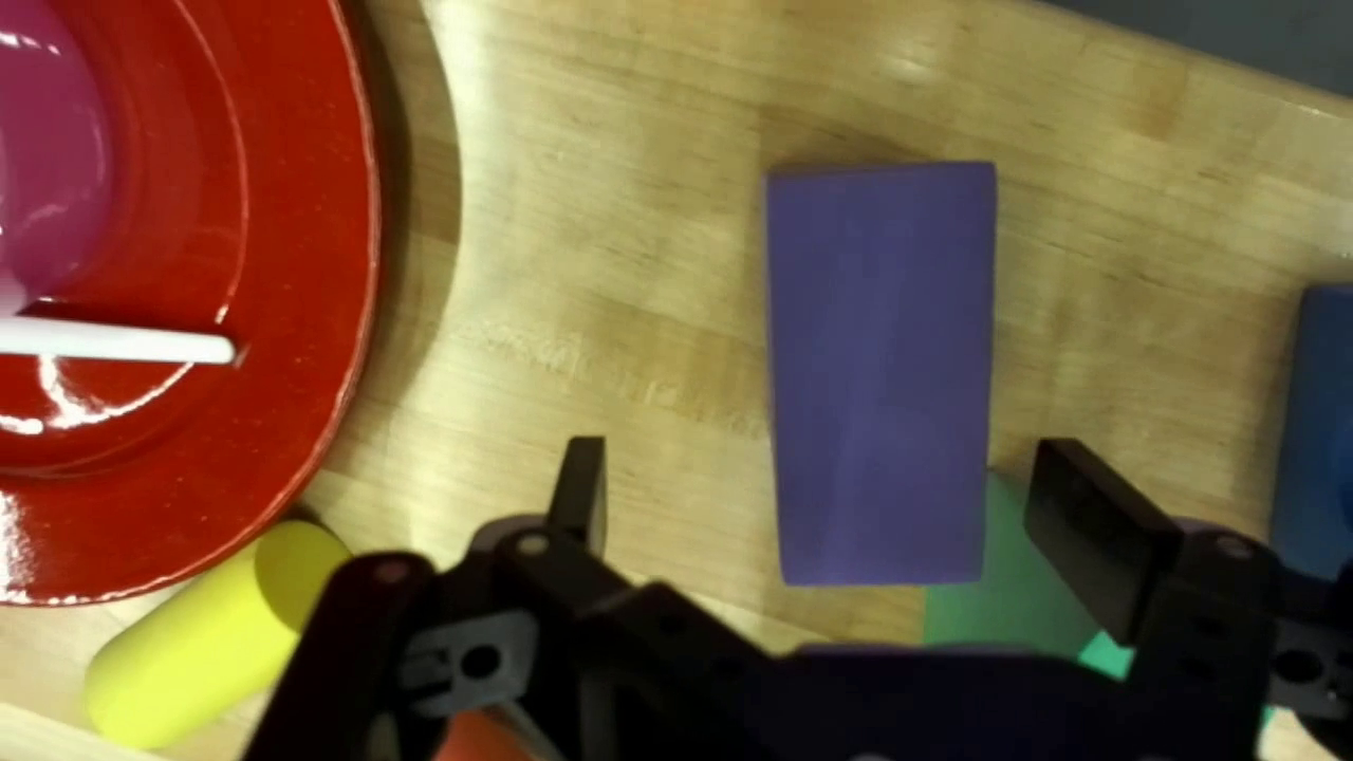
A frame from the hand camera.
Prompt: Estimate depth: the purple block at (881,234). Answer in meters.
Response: 0.127 meters.

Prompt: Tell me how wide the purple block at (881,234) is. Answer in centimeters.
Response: 3.6 centimeters.

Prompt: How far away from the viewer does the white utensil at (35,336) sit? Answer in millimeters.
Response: 216 millimeters.

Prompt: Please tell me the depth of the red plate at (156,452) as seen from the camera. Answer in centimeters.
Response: 22.6 centimeters.

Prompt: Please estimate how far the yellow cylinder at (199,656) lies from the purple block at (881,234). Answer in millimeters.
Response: 213 millimeters.

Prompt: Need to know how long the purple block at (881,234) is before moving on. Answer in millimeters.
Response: 74 millimeters.

